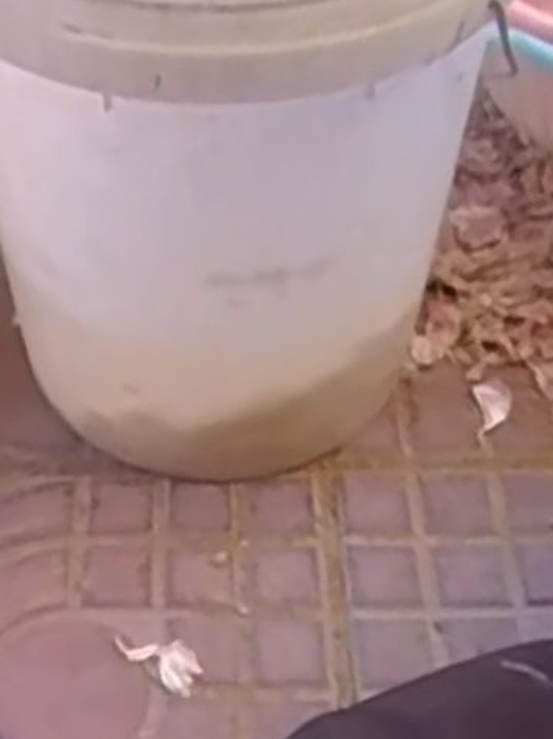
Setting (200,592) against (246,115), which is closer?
(246,115)

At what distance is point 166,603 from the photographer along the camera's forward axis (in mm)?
707

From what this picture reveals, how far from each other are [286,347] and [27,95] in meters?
0.199

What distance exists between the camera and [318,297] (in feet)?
2.101

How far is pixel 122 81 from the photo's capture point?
50.3cm

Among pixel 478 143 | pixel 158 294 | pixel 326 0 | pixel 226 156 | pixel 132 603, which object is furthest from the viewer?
pixel 478 143

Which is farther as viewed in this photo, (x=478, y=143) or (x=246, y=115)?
(x=478, y=143)

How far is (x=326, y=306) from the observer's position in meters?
0.650

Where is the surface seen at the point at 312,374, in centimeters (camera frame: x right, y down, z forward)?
(2.0, 0.3, 69.5)

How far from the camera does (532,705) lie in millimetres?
474

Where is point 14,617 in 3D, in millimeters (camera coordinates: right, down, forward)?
(-152, 144, 700)

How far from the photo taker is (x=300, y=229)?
1.969ft

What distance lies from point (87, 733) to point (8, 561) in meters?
0.122

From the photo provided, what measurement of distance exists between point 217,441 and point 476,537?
0.167 metres

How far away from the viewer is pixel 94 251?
2.079 feet

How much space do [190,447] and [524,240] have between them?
0.298 metres

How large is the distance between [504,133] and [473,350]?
210mm

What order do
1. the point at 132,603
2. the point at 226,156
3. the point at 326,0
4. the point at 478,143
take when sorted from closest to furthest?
the point at 326,0, the point at 226,156, the point at 132,603, the point at 478,143

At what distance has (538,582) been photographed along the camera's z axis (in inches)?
28.64

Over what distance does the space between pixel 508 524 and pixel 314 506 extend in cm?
11.8

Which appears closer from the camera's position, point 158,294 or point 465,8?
point 465,8

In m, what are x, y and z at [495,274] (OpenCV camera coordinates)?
(0.150, -0.066, 0.862)

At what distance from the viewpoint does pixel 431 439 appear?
796 mm
